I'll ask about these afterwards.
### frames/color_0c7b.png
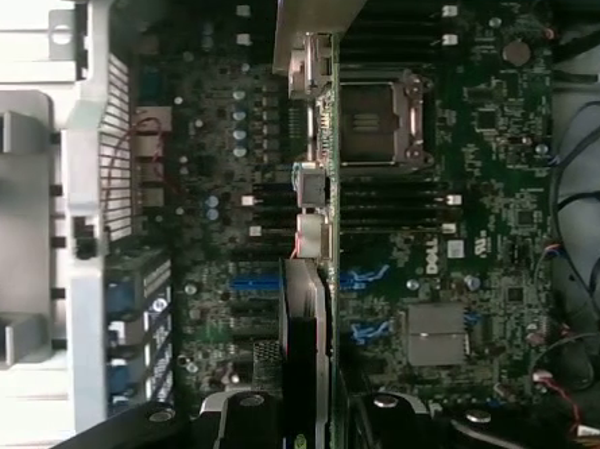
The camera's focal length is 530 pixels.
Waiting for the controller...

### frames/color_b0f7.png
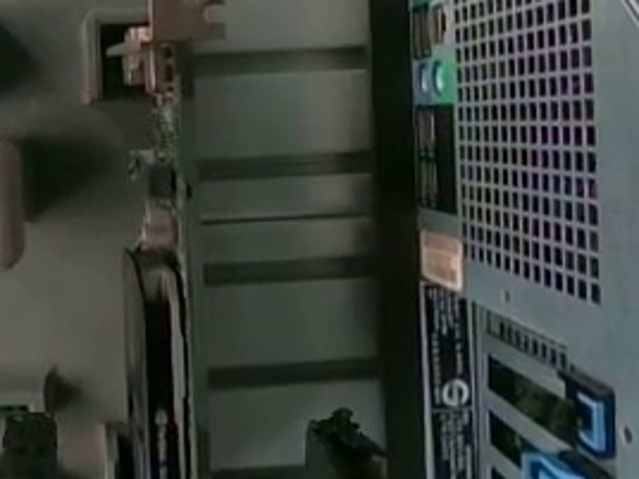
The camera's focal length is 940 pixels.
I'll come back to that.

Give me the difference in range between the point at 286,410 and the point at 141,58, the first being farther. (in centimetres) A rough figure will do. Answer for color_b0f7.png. 10
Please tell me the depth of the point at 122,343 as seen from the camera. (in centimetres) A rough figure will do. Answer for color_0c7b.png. 28
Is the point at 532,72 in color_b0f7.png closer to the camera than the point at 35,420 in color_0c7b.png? Yes.
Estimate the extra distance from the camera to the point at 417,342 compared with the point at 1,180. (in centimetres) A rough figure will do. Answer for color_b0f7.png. 16
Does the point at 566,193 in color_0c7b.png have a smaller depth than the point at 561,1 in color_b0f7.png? No.
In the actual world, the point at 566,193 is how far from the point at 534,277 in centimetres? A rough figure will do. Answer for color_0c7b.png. 7
